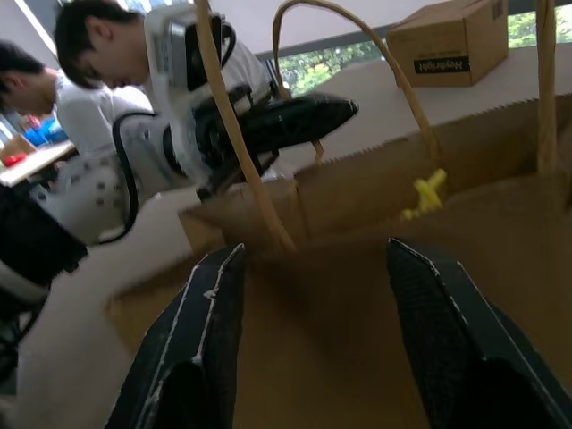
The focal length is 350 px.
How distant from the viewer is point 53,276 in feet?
0.89

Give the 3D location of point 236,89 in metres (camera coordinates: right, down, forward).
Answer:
(-0.030, -0.082, 0.232)

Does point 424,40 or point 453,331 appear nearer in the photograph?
point 453,331

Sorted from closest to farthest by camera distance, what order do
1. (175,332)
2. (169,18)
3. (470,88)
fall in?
1. (175,332)
2. (169,18)
3. (470,88)

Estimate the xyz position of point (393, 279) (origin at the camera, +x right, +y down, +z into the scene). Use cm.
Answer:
(3.1, 1.8, 9.5)

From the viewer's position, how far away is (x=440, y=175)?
19.7cm

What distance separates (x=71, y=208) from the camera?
0.25 meters

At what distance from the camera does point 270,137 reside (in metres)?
0.22

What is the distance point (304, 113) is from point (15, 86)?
3.748 feet

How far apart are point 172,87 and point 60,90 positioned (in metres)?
0.92

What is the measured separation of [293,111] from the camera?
215 millimetres

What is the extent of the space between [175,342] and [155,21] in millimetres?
207

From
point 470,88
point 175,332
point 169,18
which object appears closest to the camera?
point 175,332

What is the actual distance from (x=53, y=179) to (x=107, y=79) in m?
0.78

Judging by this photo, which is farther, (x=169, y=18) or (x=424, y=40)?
(x=424, y=40)

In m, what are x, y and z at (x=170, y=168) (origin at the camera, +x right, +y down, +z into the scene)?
(-0.084, -0.034, 0.266)

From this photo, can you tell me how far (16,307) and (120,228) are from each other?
0.309 feet

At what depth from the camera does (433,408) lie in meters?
0.07

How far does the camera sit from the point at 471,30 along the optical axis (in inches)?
19.18

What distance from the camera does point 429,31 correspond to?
526 millimetres

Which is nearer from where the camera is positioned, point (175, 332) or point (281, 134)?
point (175, 332)

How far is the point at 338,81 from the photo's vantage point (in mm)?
720

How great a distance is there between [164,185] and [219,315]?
0.23 meters
